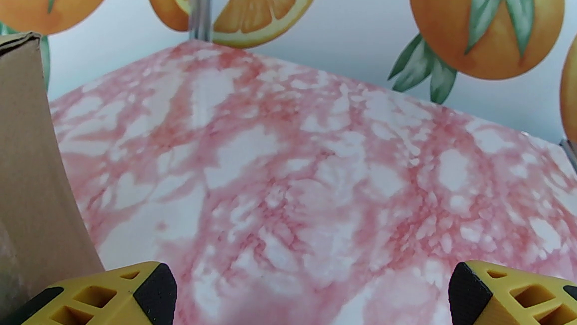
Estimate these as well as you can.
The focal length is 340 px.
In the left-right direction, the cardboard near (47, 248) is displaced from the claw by 100 mm to the left.
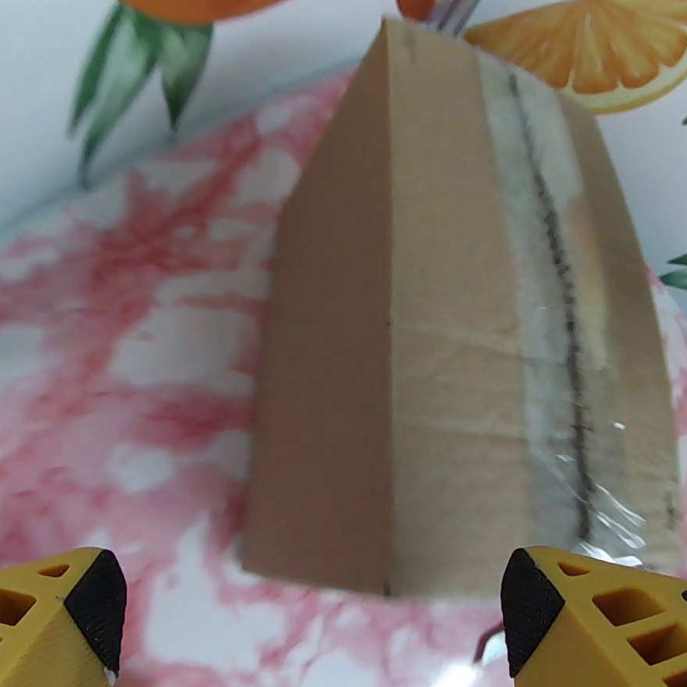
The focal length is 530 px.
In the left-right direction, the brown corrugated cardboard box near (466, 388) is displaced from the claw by 50 mm to the right.
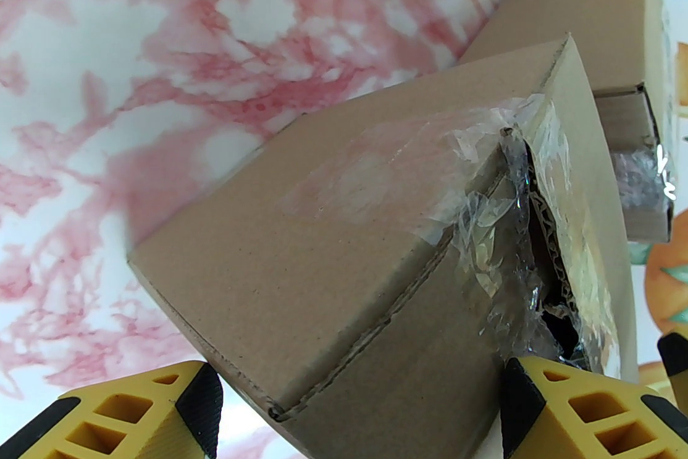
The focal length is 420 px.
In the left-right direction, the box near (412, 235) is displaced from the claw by 16 mm to the right.
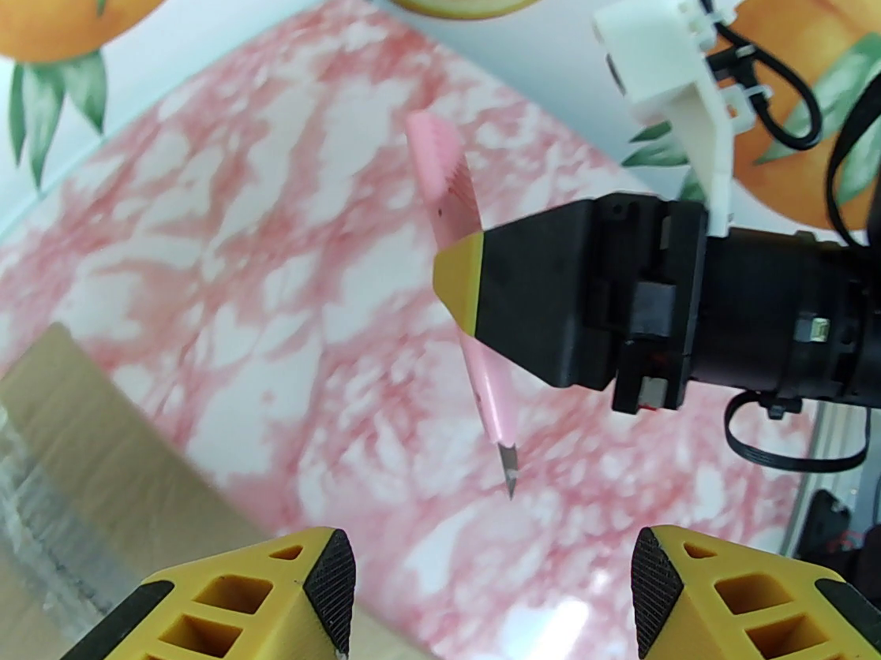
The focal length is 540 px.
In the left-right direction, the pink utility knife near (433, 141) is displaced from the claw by 12 mm to the left.
